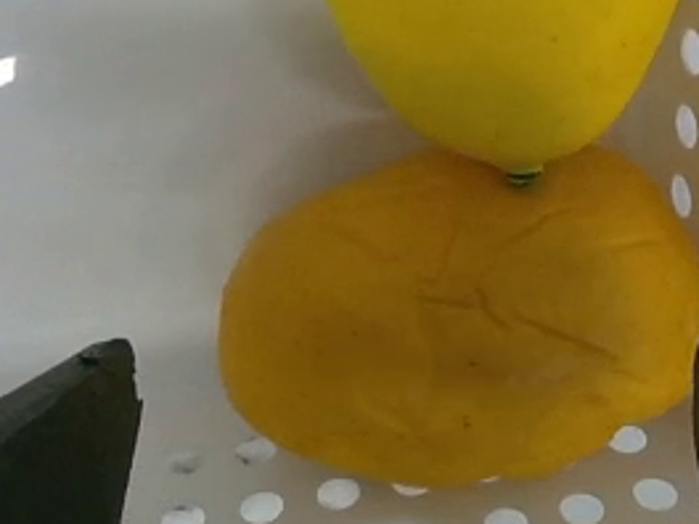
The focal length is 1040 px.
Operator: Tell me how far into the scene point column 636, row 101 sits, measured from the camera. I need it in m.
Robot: Roughly 0.207 m.
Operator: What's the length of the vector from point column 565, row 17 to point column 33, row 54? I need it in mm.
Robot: Roughly 98 mm in a straight line.
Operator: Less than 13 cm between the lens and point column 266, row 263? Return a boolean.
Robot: false
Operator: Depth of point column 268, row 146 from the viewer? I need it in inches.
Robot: It's roughly 8.0 in from the lens.
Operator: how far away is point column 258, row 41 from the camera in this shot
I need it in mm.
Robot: Looks like 194 mm.
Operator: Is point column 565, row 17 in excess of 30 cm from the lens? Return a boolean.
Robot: false
